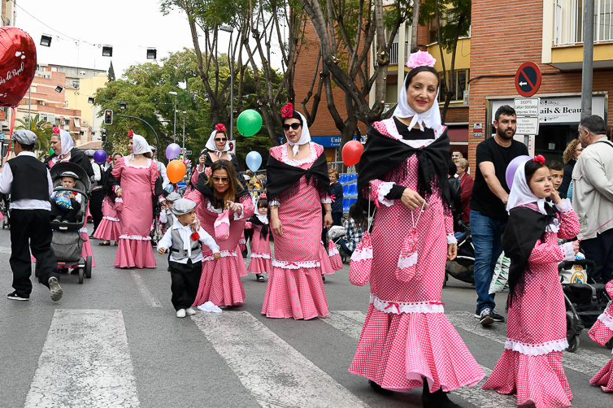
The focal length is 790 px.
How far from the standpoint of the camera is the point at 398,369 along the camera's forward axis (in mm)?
4821

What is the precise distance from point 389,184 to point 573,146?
5313 mm

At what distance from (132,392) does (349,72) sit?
667 inches

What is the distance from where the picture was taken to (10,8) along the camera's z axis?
69.0m

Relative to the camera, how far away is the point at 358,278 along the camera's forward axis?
16.7 feet

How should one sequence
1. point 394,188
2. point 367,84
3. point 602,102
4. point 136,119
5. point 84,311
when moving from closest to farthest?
point 394,188
point 84,311
point 602,102
point 367,84
point 136,119

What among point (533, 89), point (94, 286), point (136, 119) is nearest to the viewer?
point (94, 286)

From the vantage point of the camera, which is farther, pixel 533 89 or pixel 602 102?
pixel 602 102

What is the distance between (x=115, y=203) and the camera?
617 inches

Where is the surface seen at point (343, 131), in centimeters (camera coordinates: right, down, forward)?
(117, -230, 2476)

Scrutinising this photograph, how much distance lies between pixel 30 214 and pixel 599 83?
14.6 metres

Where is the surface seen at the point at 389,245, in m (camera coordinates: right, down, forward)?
(0.54, 0.27, 5.13)

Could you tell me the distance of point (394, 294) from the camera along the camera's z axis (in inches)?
197

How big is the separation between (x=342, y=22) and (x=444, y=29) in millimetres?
11584

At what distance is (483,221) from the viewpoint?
7981mm

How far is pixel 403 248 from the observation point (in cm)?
495

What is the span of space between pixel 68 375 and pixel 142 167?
812cm

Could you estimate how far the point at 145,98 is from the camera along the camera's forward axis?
7881 cm

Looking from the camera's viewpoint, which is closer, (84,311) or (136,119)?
(84,311)

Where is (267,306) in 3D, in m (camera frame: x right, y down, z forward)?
(-0.41, 1.08, 8.26)

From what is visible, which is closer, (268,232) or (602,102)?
(268,232)

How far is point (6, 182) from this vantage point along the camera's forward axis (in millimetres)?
8874

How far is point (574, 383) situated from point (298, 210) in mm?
3606
